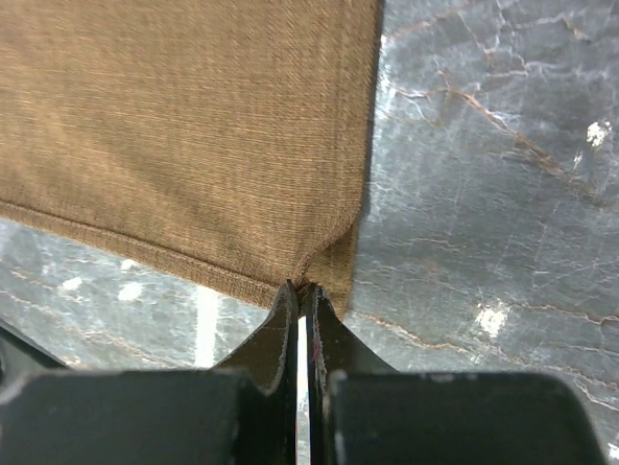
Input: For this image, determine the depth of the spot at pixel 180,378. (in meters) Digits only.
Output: 0.034
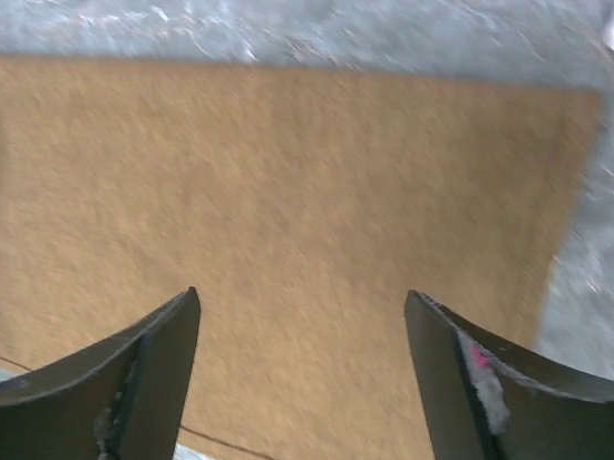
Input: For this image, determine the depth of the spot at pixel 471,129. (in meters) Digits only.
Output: 0.191
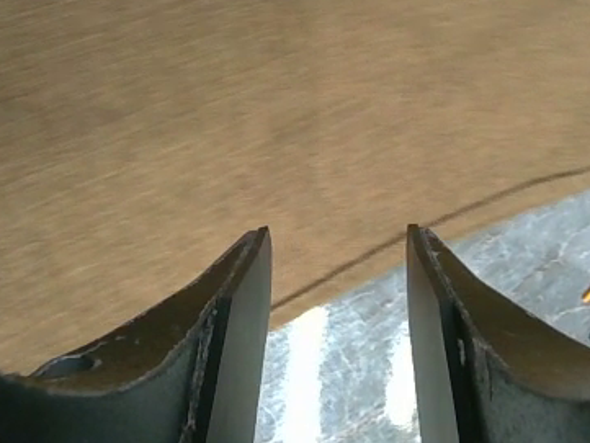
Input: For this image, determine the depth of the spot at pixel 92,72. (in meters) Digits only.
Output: 0.169
